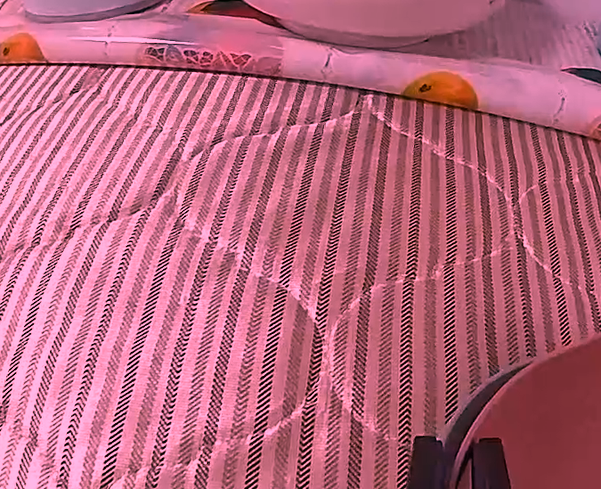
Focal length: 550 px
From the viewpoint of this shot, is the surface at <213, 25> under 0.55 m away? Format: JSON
{"estimate": true}
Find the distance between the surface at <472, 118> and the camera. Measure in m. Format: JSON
{"estimate_m": 0.274}
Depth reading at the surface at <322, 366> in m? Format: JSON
{"estimate_m": 0.183}
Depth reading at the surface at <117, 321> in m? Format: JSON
{"estimate_m": 0.192}
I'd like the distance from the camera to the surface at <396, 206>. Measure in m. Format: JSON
{"estimate_m": 0.231}
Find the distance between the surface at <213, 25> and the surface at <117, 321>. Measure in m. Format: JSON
{"estimate_m": 0.171}
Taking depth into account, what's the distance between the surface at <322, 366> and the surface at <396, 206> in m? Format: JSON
{"estimate_m": 0.082}
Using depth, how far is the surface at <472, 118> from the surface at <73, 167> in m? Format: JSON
{"estimate_m": 0.201}
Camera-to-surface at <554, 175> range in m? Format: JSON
{"estimate_m": 0.252}
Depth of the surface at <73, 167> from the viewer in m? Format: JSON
{"estimate_m": 0.241}
